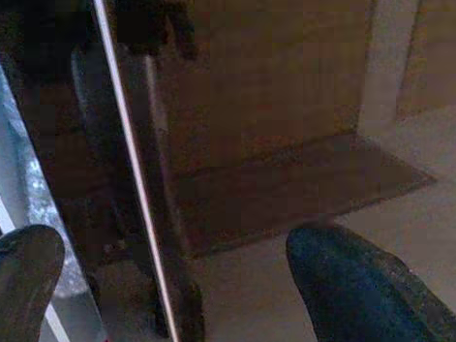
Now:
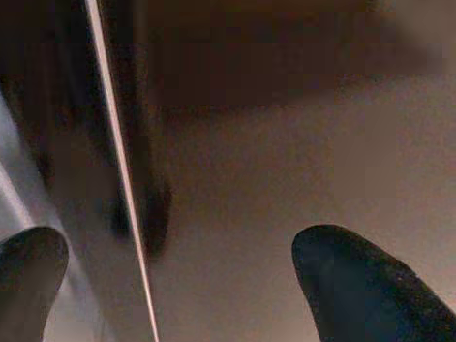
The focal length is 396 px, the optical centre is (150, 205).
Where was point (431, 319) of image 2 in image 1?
on the gripper
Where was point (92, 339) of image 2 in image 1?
out of view
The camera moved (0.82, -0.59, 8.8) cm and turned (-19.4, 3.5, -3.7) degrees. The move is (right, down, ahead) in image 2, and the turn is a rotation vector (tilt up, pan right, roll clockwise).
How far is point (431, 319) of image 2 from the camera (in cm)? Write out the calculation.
Match in image 1: it moves with the camera, so can't triangulate
Depth ≈ 6.0 cm
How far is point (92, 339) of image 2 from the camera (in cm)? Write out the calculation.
Match in image 1: out of view, so can't triangulate
Depth ≈ 71.4 cm
